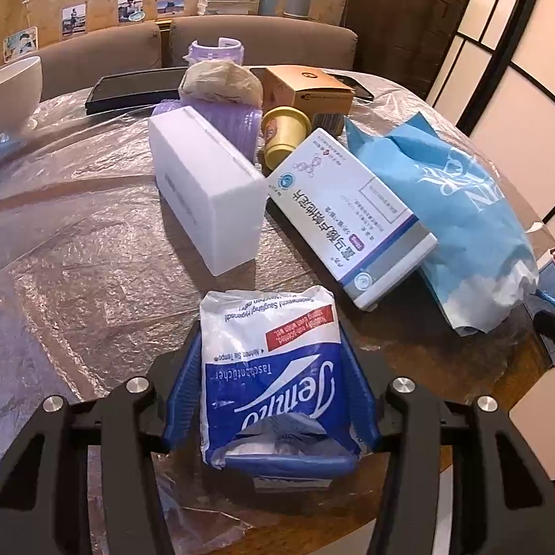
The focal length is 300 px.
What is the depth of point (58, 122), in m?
0.210
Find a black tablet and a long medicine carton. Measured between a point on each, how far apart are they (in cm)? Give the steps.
Black tablet: pixel (136, 84), depth: about 23.0 cm
Long medicine carton: pixel (348, 214), depth: about 14.3 cm
Gap across the image: about 22.4 cm
Depth gap = 23.0 - 14.3 = 8.7 cm
Straight-line distance = sqrt(gap across the image^2 + depth gap^2) = sqrt(22.4^2 + 8.7^2) = 24.0 cm
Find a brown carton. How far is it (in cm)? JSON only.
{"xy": [310, 89], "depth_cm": 19.2}
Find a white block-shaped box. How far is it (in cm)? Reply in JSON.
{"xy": [208, 195], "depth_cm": 10.6}
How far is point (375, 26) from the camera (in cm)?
112.8
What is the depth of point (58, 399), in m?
0.062
